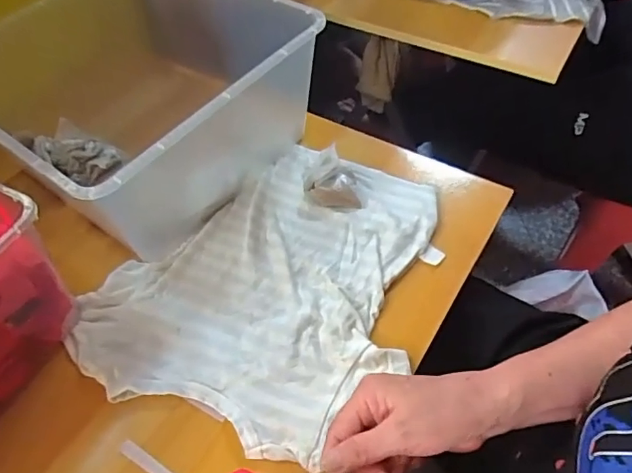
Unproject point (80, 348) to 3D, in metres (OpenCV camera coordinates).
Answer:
(-0.212, 0.101, 0.454)

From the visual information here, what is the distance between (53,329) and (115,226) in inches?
4.38

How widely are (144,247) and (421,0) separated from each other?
0.50m

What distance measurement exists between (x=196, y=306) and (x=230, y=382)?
0.09m

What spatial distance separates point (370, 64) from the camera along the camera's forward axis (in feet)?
2.93

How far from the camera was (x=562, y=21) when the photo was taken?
0.65 m

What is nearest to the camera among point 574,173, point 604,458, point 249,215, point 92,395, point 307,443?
point 604,458

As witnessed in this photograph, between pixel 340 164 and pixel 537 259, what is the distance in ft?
2.33

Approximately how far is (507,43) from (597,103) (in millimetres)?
216

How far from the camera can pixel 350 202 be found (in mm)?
536

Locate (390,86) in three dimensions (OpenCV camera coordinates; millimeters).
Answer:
(127, -256, 864)

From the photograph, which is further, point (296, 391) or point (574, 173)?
point (574, 173)

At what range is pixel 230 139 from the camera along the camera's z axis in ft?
1.79

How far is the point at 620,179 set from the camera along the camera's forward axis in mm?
655

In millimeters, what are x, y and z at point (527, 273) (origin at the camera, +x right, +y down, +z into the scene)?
(454, 79, 1074)

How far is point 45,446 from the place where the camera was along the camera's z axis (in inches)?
16.33

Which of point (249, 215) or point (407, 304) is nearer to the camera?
point (407, 304)

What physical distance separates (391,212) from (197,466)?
30.1 cm

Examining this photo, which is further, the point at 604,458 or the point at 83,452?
the point at 83,452

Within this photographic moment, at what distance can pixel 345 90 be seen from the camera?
1.26 m

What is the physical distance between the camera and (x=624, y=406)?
0.25 m

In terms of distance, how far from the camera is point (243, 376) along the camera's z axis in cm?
43.0

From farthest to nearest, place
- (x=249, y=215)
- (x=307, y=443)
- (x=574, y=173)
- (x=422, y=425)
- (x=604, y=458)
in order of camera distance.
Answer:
1. (x=574, y=173)
2. (x=249, y=215)
3. (x=307, y=443)
4. (x=422, y=425)
5. (x=604, y=458)
